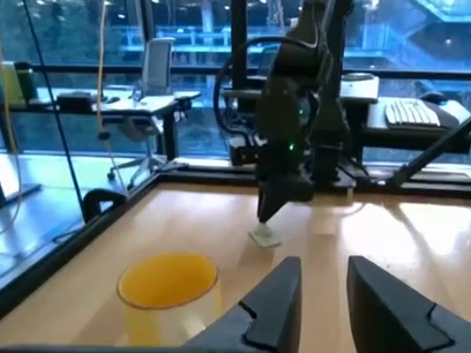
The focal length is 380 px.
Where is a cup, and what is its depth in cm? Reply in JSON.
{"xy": [167, 286], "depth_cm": 35.5}
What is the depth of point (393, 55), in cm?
294.0
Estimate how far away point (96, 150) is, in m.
3.101
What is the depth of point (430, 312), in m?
0.071
